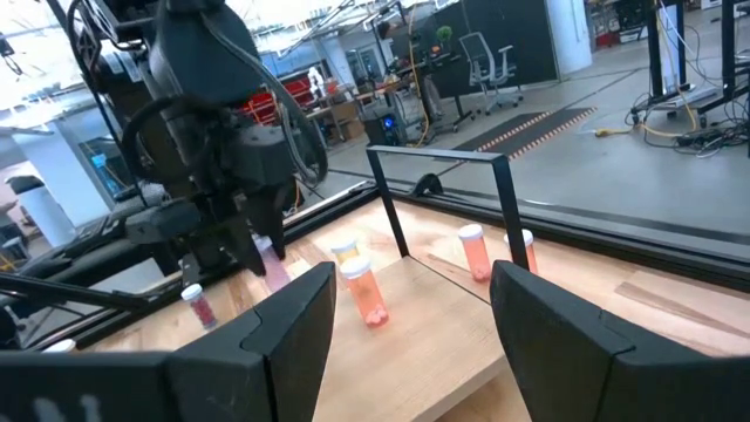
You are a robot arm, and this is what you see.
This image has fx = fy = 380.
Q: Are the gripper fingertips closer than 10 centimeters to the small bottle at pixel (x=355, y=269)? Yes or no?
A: No.
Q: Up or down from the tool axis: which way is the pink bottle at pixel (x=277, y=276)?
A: Down.
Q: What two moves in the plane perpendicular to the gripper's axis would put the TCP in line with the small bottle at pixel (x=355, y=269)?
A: Left 3.3 centimeters, then down 11.8 centimeters.
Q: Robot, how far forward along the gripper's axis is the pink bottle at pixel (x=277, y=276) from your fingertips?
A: 25.2 centimeters.
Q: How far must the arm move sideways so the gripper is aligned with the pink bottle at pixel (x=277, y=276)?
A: Left 11.8 centimeters.
